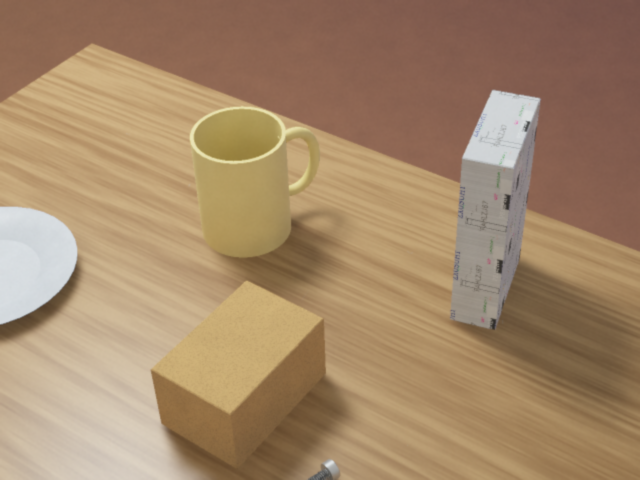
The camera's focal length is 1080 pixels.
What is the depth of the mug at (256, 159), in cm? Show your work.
True span ≈ 13.0 cm
Endpoints: (249, 107), (269, 251)
Apparent span = √((269 − 249)² + (251 − 107)²) = 145 px
Distance = focal length × true span ÷ apparent span = 1080 × 13.0 ÷ 145 = 96.8 cm
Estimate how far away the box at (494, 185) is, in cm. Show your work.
True span ≈ 19.1 cm
Endpoints: (476, 324), (506, 93)
Apparent span = √((506 − 476)² + (324 − 93)²) = 233 px
Distance = focal length × true span ÷ apparent span = 1080 × 19.1 ÷ 233 = 88.5 cm
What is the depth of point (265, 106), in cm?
240.7
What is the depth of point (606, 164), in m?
2.217
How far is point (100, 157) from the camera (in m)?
1.084
